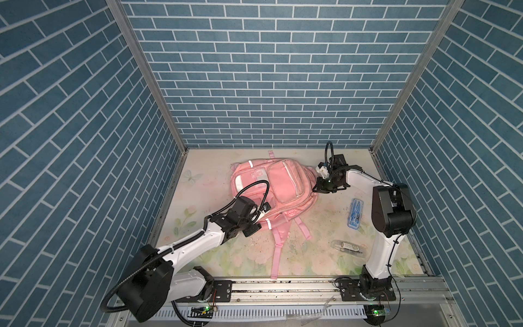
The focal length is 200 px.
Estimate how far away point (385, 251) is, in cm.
58.7
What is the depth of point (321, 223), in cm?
93.4
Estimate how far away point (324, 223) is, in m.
0.931
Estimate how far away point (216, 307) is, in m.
0.711
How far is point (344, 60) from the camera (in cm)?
87.1
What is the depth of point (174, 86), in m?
0.961
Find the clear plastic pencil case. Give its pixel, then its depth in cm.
(358, 250), 83.7 cm
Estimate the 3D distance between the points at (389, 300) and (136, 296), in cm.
80.8
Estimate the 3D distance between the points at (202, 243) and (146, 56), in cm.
82.7
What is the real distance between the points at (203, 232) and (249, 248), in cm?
36.7
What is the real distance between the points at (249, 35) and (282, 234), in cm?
83.4
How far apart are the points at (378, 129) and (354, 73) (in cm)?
41.3
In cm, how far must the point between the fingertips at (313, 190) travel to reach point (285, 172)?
16.5
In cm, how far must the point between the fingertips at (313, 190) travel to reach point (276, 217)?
23.4
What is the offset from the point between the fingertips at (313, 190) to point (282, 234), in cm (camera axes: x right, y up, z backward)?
-15.8, -18.2, 10.9
